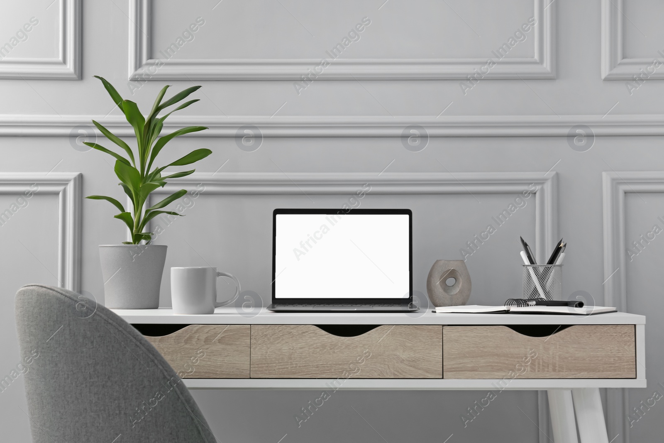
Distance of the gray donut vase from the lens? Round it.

133 centimetres

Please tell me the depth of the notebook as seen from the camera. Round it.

117 centimetres

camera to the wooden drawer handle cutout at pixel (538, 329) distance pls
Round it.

116 centimetres

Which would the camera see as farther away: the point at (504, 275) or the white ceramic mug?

the point at (504, 275)

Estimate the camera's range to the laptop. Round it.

132 centimetres

